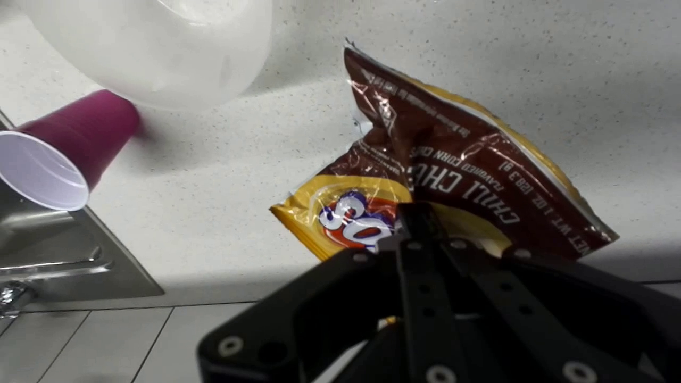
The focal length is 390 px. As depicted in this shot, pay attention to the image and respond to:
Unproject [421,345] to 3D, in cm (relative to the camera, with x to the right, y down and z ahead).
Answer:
(1.5, 3.1, 7.6)

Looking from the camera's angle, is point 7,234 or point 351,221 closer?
point 351,221

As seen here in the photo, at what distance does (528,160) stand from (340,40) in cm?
25.7

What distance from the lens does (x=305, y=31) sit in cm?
35.7

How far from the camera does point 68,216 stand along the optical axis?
24.19 inches

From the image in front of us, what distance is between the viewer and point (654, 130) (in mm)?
366

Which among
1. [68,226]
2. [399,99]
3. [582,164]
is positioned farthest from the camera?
[68,226]

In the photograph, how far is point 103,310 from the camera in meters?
0.754

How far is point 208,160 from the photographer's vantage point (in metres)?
0.477

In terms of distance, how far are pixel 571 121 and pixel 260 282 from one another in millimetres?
484

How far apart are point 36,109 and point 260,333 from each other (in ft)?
1.740

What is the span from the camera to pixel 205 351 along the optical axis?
0.272ft

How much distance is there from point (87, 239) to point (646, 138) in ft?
2.528

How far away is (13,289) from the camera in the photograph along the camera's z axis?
73.3cm

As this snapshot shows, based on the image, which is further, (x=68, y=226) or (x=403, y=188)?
(x=68, y=226)

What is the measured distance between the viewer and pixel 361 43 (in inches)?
14.06

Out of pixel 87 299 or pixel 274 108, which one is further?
pixel 87 299

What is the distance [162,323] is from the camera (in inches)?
27.42

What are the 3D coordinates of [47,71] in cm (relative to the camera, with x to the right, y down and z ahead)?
(-32.7, -12.7, 42.8)

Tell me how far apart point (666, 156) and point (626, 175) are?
0.037 metres

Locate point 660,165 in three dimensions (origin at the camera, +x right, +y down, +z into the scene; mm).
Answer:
(316, -21, 388)

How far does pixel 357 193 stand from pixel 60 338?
0.831m

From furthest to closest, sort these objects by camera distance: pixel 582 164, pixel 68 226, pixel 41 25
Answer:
pixel 68 226 → pixel 582 164 → pixel 41 25
